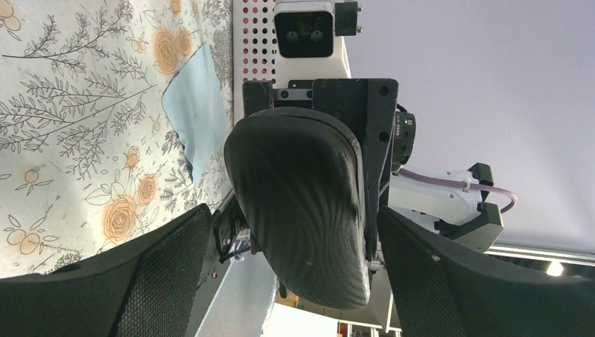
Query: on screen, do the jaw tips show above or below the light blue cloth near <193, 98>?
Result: below
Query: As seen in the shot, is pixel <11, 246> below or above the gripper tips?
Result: below
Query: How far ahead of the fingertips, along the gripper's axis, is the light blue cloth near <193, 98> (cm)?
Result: 23
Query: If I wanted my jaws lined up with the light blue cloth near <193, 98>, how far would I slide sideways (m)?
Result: left by 0.13
